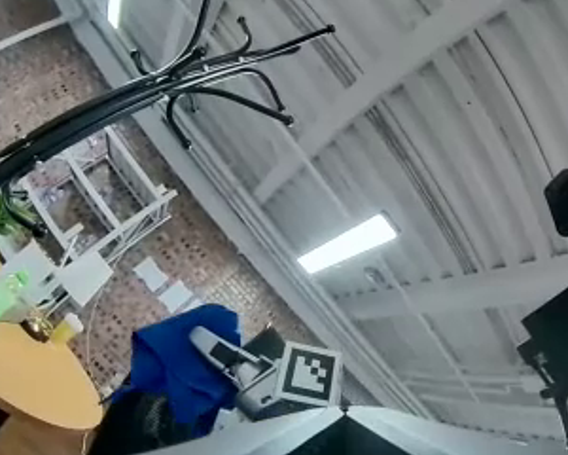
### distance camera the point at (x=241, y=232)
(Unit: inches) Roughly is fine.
Approximately 130in.

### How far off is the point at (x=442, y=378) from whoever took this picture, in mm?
That's 2786mm.

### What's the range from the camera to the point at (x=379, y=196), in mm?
Roughly 2321mm from the viewpoint.

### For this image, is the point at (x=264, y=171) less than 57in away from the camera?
No

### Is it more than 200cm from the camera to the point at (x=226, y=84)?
Yes

